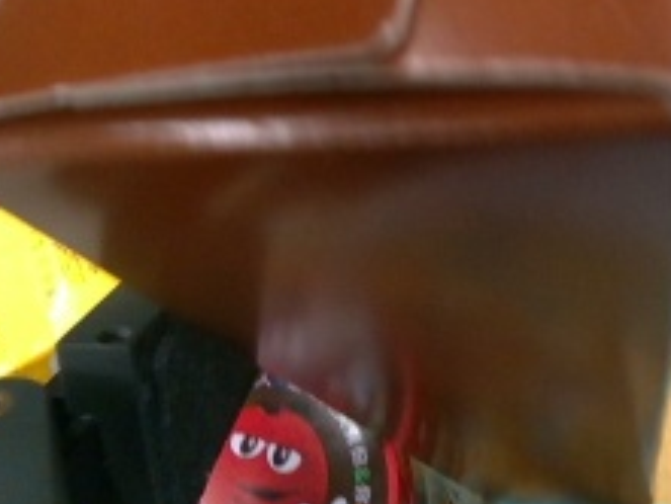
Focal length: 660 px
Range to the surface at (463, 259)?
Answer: 5.9 cm
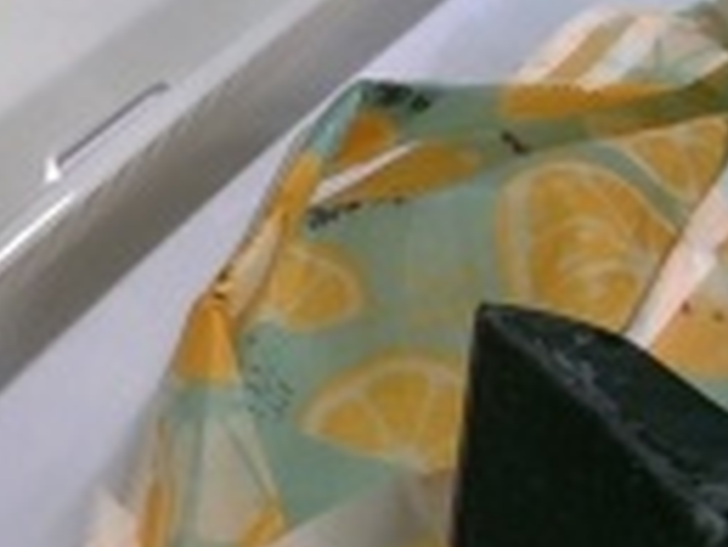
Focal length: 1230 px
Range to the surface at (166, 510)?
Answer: 16.6 cm
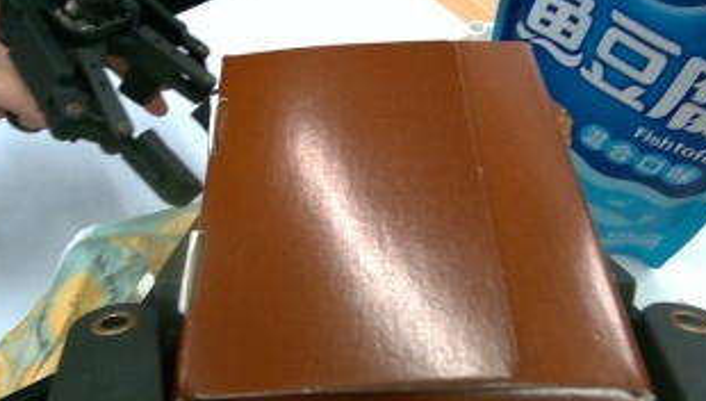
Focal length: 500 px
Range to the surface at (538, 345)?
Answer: 6.7 cm
